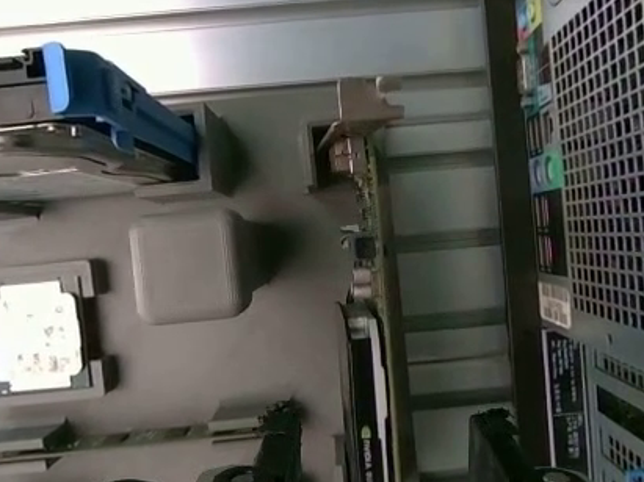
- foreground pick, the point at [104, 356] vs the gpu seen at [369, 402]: gpu seen at [369, 402]
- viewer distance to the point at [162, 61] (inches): 12.1
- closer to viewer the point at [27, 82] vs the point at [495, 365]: point at [27, 82]
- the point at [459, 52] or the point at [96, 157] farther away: point at [459, 52]
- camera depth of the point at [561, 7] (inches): 9.1
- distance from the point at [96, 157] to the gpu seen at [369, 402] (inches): 4.9
